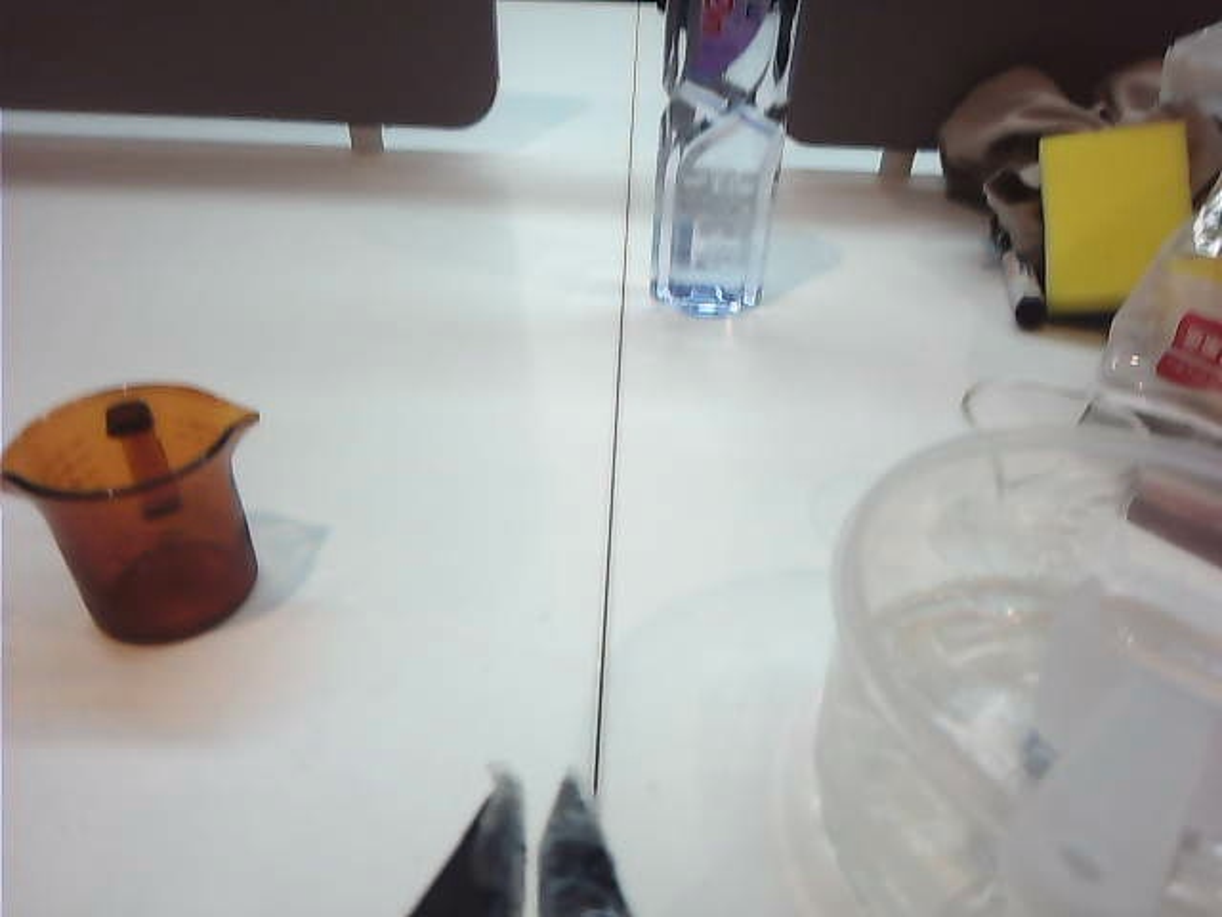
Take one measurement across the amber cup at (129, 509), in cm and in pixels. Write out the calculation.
True size ≈ 7.7 cm
Endpoints: (129, 386), (129, 640)
Size in the image = 640 − 386 = 254 px
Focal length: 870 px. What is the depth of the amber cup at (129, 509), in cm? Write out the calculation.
Distance = focal length × true size / size in the image = 870 × 7.7 / 254 = 26.4 cm
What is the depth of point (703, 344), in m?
0.43
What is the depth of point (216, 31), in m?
0.60
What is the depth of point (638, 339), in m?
0.44
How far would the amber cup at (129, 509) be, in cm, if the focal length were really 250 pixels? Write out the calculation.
Distance = focal length × true size / size in the image = 250 × 7.7 / 254 = 7.6 cm
